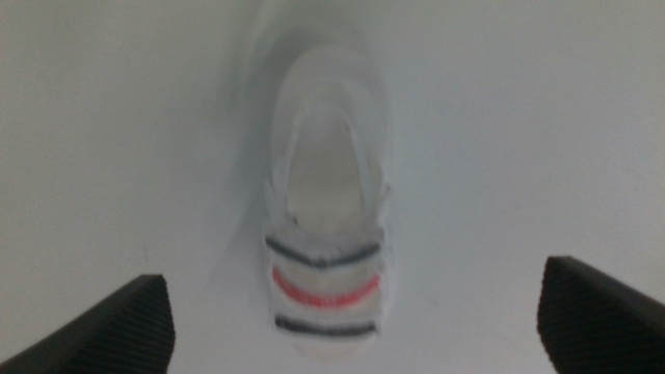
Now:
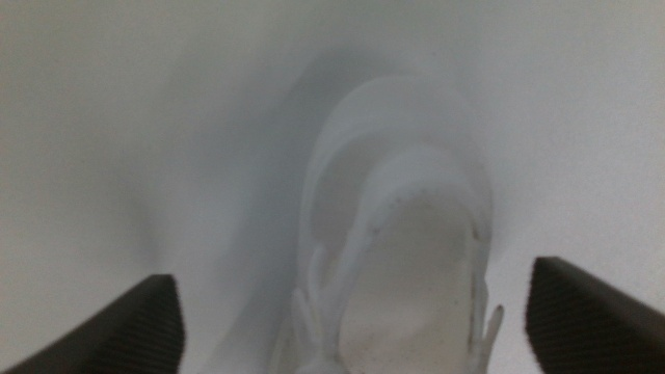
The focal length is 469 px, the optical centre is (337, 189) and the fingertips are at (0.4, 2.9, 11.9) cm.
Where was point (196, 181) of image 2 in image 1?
[206, 132]
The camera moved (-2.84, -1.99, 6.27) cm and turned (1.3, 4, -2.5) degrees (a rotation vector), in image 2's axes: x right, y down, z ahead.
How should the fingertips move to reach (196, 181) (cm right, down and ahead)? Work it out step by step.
Match in image 1: (206, 132)
Lens distortion: small
Corrected for the turn = (206, 132) rotated by (-1.3, -4, 2.5) degrees = (173, 135)
Disparity in y = 135 - 181 = -46 px
Pixels from centre = 135 - 189 = -54 px
Depth = (focal length × move down - pixels from centre × move ahead) / disparity = (469 × (-1.99) - (-54) × 6.27) / (-46) = (-933.31 - (-338.58)) / (-46) = -594.73 / (-46) = 12.9 cm
Right of the camera = (x - centre x) × depth / focal length = (196 - 337) × 12.9 / 469 = -3.9 cm
Down from the camera = (y - centre y) × depth / focal length = (181 - 189) × 12.9 / 469 = -0.2 cm
From the fingertips = (right, down, depth) - fingertips = (-3.9, -0.2, 12.9) - (0.4, 2.9, 11.9) = (-4.3, -3.1, 1.0) cm
Would closing now pinch that exact spot? no
